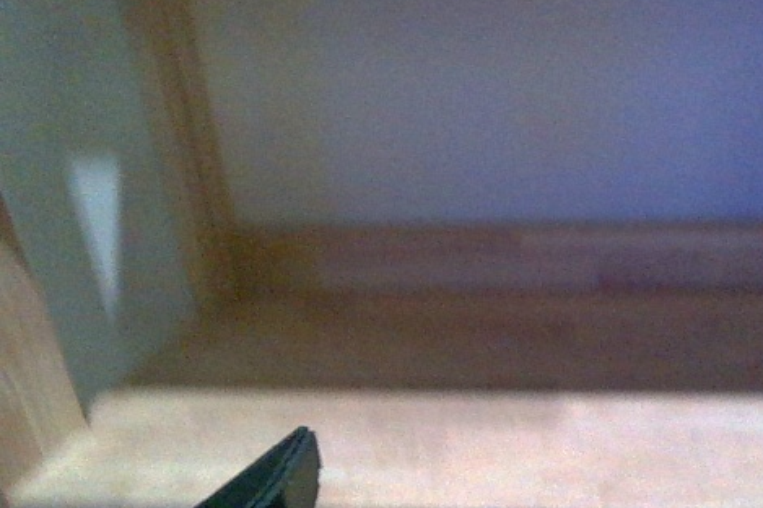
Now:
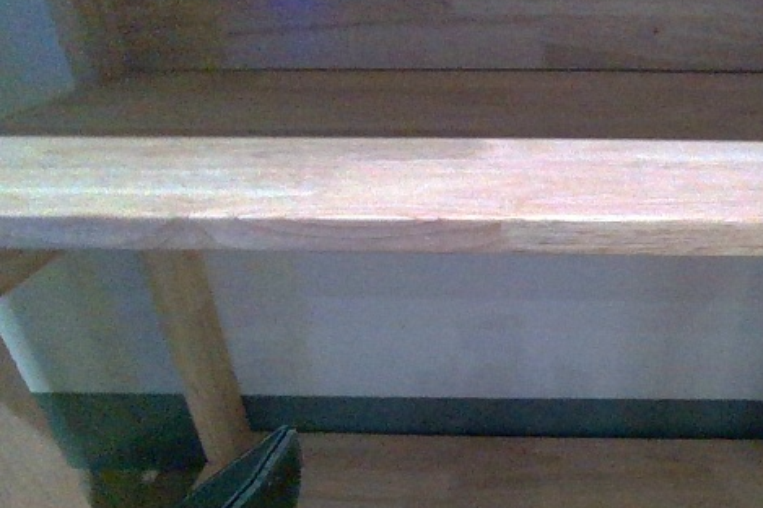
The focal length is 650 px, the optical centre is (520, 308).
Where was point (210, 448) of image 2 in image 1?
out of view
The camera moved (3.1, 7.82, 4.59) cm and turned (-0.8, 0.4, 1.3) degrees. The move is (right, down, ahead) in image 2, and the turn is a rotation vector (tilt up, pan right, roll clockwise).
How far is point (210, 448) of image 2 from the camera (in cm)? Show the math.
In image 1: out of view, so can't triangulate
Depth ≈ 72.5 cm
